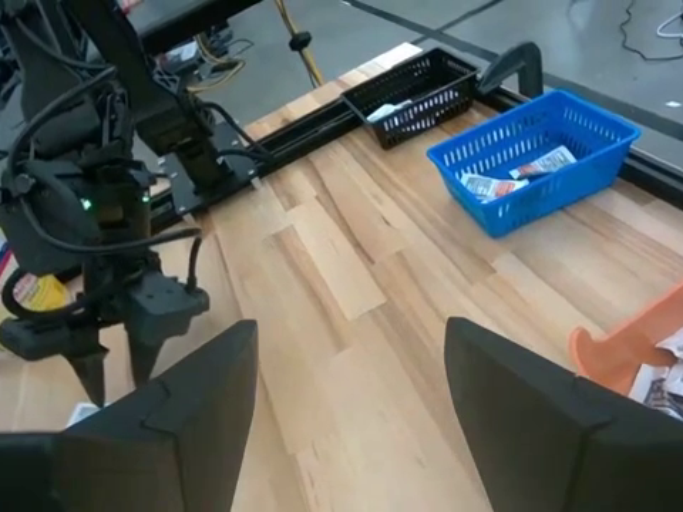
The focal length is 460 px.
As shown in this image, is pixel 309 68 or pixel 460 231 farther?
pixel 309 68

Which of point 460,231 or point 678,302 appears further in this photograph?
point 460,231

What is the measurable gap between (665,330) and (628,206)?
0.149 metres

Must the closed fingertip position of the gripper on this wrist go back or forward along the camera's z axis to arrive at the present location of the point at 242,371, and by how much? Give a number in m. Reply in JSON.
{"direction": "back", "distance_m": 0.026}

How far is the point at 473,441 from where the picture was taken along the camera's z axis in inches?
3.65

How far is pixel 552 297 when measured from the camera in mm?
389

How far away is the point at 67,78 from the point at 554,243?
0.433 meters

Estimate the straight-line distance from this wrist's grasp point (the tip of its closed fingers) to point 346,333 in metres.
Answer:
0.319

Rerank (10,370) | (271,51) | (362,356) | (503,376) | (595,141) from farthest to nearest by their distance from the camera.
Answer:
(271,51) > (10,370) > (595,141) > (362,356) > (503,376)

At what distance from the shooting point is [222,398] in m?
0.072

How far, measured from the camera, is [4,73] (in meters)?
4.367

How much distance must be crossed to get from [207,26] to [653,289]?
0.989m

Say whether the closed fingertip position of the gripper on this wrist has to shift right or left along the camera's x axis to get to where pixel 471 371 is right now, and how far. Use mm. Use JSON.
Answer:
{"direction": "right", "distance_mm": 22}

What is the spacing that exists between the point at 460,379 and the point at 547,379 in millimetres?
25

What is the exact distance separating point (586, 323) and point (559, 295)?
3.2 cm

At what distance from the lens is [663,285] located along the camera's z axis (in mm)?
367

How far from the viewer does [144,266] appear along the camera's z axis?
38.4 centimetres

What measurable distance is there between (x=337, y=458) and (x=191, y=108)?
1.410 ft

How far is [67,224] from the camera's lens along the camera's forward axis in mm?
297

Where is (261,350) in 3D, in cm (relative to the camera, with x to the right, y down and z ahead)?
(-7.8, 9.1, 44.0)

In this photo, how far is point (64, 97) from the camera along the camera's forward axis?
33.4cm

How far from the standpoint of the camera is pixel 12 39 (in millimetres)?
337

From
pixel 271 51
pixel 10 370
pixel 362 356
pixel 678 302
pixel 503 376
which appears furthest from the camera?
pixel 271 51

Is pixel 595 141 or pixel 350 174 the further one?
pixel 350 174

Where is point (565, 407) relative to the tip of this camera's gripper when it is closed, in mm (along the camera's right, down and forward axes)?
(28, 2, -43)

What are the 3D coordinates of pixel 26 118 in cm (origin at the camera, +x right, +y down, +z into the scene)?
(-25.2, -11.0, 34.9)

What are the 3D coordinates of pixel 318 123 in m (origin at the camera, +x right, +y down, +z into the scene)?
(-0.036, -0.199, 0.688)
